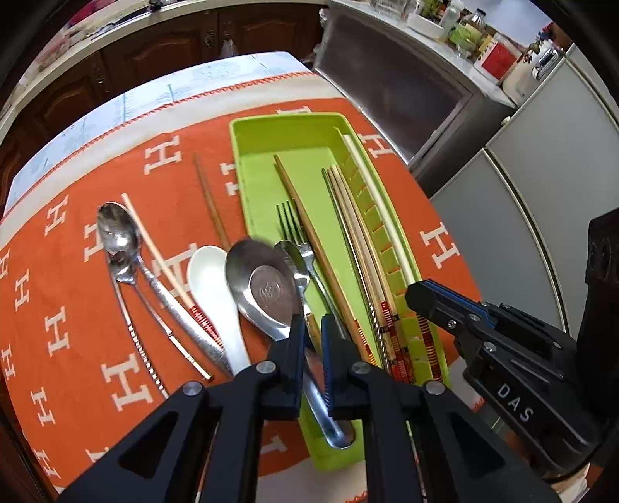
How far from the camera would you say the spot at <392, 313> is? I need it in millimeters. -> It's roughly 194 mm from the lens.
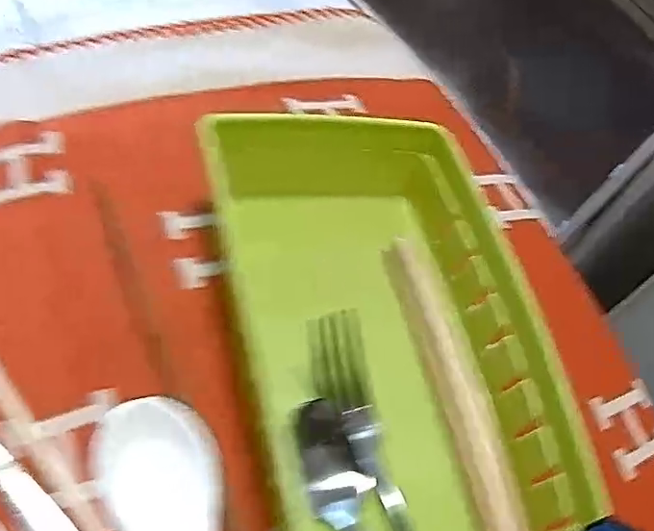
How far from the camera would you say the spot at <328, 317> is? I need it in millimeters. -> It's roughly 250 mm from the lens.
